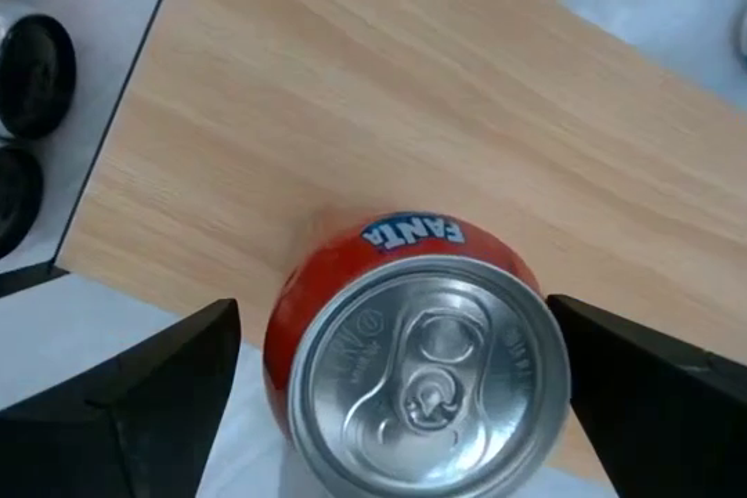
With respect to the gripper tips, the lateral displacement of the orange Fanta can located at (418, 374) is 0.3 centimeters to the right.
